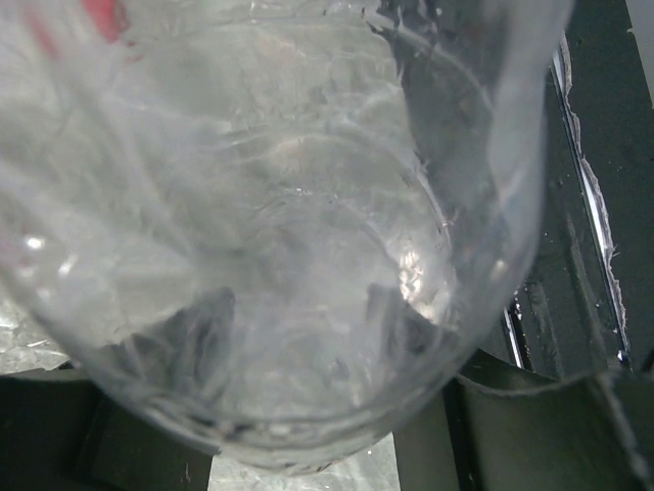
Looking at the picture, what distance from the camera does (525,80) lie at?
0.832 feet

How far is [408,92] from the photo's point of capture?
0.255m

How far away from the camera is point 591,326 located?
25.7 centimetres

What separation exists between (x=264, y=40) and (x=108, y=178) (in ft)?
0.434

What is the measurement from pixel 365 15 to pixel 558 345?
0.810 feet

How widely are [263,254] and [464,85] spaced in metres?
0.168

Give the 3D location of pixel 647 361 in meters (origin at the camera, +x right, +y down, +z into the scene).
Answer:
(0.208, 0.073, 0.255)

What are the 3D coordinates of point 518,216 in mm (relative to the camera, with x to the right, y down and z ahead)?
(124, -20, 255)

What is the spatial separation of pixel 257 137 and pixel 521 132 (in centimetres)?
16.9

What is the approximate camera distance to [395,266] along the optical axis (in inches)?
9.83

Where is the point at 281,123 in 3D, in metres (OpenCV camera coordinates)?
(-0.028, -0.079, 0.254)

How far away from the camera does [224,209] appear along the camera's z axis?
0.250 meters

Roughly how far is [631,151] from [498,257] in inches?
4.28

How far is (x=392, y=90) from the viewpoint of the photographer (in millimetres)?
255

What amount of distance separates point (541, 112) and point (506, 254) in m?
0.094

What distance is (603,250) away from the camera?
25.5cm

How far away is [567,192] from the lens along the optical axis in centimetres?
25.5

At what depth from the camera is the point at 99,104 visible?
252 millimetres
